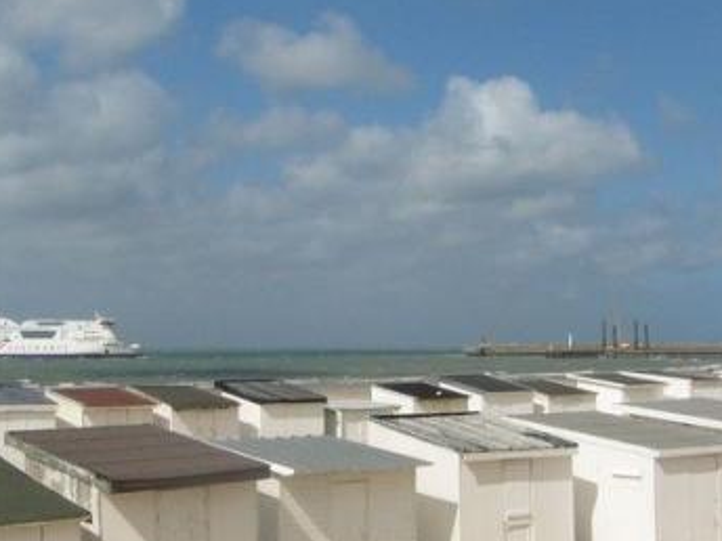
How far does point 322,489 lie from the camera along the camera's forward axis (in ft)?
55.1

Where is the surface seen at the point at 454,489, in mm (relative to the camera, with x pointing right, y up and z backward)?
(1273, -3014, -18047)

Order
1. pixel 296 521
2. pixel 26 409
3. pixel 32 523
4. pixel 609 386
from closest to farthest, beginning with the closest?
pixel 32 523 < pixel 296 521 < pixel 26 409 < pixel 609 386

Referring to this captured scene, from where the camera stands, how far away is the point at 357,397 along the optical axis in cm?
3462

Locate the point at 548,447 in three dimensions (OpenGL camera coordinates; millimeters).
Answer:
(2668, -2530, -18810)

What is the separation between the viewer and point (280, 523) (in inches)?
645

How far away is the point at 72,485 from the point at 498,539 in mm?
6125

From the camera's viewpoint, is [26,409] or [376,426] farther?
[26,409]

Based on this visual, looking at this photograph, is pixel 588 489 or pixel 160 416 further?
pixel 160 416

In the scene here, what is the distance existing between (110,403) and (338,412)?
213 inches

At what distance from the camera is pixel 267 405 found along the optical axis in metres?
30.7

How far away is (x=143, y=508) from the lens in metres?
15.0

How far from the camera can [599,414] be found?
2229 cm

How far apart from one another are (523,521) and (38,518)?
7.62m

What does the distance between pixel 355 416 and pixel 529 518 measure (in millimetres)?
12532

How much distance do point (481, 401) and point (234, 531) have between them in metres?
17.7

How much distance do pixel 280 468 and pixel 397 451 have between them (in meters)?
3.26

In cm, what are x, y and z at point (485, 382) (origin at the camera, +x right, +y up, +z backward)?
(326, -295, -3450)

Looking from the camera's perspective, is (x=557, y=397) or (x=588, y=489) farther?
(x=557, y=397)

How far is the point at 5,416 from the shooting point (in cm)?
2873

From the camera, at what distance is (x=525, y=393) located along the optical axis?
3280 centimetres

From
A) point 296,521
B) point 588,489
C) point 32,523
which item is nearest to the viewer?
point 32,523

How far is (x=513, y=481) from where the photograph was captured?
18.5m
